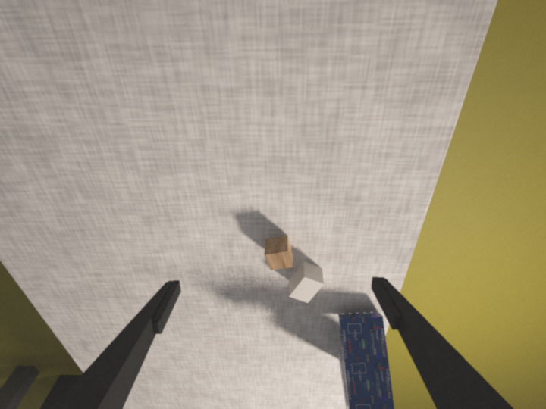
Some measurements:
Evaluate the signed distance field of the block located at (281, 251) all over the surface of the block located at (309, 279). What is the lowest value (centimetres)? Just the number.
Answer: 2.5
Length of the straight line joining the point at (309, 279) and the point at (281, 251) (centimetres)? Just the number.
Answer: 6.4
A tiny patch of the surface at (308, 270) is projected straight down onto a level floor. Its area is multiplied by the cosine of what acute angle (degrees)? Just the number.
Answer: 90
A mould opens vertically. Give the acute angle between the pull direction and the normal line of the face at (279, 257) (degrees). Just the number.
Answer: 0
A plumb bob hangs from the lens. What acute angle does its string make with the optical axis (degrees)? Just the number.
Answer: 35
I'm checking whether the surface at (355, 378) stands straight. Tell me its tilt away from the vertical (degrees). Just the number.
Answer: 46
